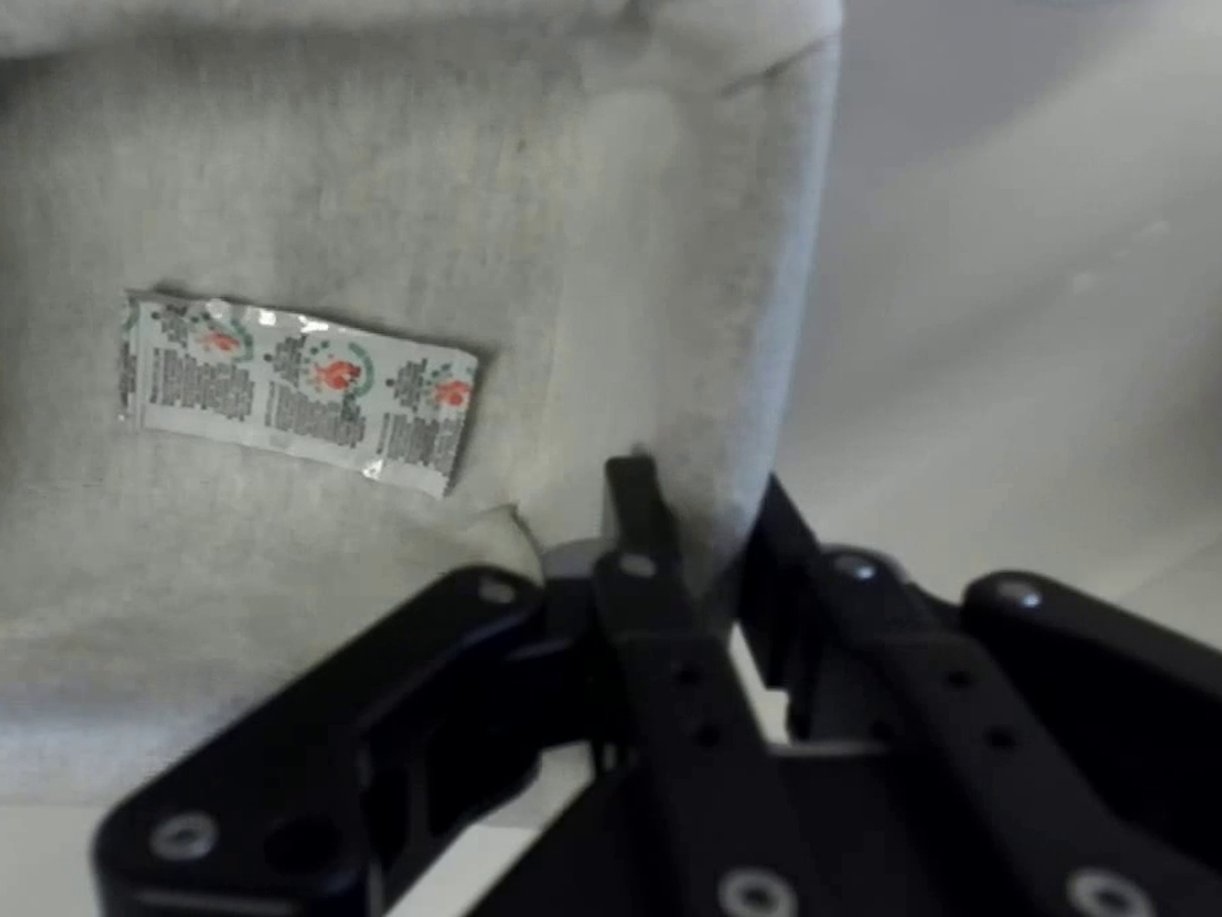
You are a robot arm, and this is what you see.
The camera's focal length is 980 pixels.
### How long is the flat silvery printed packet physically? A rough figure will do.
Around 8 centimetres

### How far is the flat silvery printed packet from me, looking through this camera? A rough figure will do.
Around 24 centimetres

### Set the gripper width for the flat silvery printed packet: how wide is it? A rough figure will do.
Around 4 centimetres

